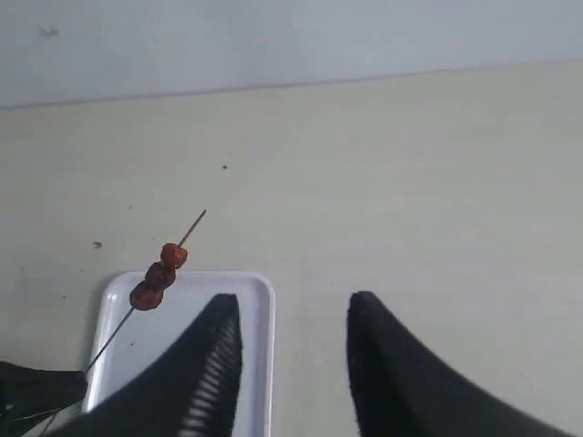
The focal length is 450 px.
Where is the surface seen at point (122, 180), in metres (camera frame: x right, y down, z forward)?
(-0.213, -0.025, 0.574)

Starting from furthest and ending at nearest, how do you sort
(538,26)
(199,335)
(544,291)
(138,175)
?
(138,175)
(538,26)
(544,291)
(199,335)

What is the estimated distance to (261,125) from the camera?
577 mm

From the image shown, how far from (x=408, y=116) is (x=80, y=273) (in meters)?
0.434

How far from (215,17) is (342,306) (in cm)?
33.6

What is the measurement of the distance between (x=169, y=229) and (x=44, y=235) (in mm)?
162

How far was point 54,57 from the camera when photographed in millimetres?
544

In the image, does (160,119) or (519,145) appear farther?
(160,119)

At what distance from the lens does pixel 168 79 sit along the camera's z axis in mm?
583

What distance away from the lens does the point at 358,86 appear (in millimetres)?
577

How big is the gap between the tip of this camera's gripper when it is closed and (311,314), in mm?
366

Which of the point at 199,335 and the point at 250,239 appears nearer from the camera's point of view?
the point at 199,335

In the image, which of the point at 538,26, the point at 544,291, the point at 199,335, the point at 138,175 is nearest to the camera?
the point at 199,335

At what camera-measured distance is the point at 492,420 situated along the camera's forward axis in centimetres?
6.3

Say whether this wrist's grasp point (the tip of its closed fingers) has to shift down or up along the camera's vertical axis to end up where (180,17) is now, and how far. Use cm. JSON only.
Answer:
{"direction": "up", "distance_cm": 23.0}

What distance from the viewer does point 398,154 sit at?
0.532 metres

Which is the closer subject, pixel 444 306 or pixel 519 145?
pixel 444 306

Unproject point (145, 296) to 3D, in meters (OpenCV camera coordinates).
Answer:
(-0.121, 0.080, 0.377)

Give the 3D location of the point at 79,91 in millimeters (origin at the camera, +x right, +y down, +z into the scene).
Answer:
(-283, -147, 608)

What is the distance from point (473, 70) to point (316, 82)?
0.638 ft

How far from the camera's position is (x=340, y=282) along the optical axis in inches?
19.04

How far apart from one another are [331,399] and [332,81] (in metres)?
0.378

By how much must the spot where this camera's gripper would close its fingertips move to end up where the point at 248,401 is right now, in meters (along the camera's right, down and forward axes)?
(-0.043, 0.167, 0.332)

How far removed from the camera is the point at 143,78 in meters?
0.581

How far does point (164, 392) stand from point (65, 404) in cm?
43.6

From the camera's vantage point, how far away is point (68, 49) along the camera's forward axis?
0.532 m

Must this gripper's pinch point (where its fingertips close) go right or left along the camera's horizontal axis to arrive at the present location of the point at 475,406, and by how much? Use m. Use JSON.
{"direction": "right", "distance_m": 0.026}
